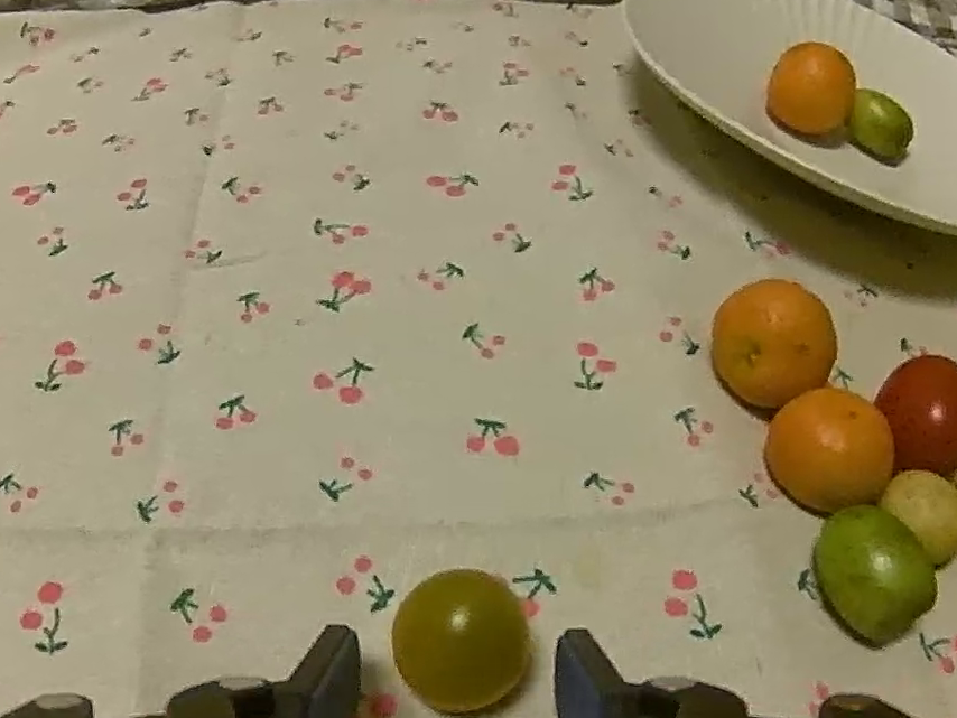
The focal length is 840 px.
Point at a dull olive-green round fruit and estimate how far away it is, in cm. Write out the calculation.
Pixel: (460, 639)
Opposite edges: (394, 655), (526, 626)
Apparent size = sqrt((526 - 394)^2 + (655 - 626)^2) = 135 px
True size ≈ 2.7 cm
Distance = focal length * true size / apparent size = 840 * 2.7 / 135 = 16.8 cm
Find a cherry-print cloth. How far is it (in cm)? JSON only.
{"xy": [142, 346], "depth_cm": 22.2}
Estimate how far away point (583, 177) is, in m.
0.278
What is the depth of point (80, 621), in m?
0.173
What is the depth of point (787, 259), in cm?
27.5
